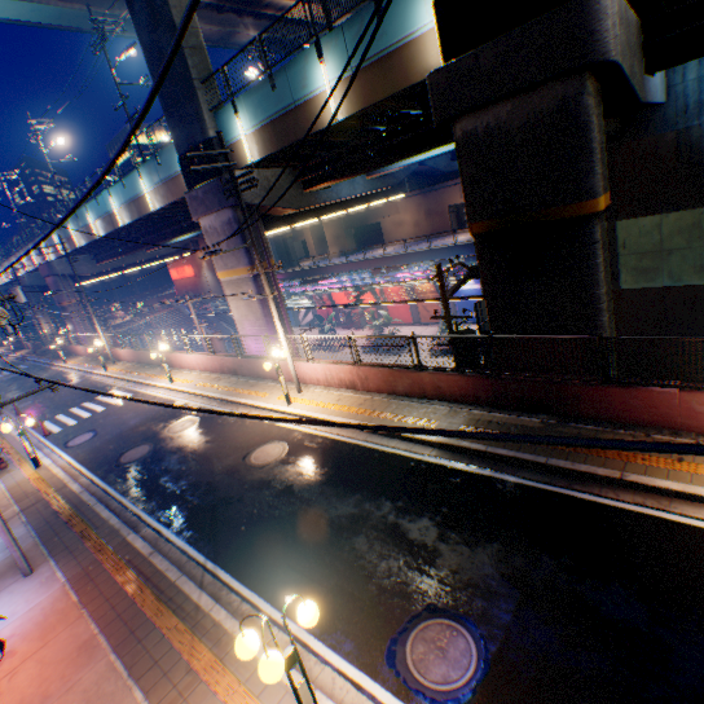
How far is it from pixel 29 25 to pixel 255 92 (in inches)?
1023

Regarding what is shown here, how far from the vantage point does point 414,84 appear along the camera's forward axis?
473 inches

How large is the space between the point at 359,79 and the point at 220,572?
1445 centimetres

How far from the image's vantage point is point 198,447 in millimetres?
14917

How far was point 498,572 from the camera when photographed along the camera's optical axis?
7.65 m

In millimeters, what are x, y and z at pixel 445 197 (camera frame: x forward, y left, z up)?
(55526, -12453, 20950)

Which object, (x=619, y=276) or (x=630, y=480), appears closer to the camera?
(x=630, y=480)

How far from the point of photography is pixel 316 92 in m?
14.1

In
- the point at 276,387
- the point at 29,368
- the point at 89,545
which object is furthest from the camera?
the point at 29,368

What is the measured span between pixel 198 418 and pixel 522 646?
46.7 ft

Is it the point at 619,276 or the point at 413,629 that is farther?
the point at 619,276

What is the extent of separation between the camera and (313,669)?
676 centimetres

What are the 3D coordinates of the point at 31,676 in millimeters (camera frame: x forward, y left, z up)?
(7502, 5856, -5885)

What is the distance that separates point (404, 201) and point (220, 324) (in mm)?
31347

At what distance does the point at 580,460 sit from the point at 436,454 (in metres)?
3.26

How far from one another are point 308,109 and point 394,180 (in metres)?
12.9

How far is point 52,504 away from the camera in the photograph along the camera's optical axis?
1313 cm

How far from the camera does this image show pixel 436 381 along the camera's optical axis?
13.1m

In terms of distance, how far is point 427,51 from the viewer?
11428mm

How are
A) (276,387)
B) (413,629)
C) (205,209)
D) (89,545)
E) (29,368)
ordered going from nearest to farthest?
(413,629)
(89,545)
(276,387)
(205,209)
(29,368)

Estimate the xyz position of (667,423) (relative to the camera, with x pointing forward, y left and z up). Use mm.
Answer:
(9669, -6908, -1541)

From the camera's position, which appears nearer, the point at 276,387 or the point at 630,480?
the point at 630,480

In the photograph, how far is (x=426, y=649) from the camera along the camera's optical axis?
22.0 ft
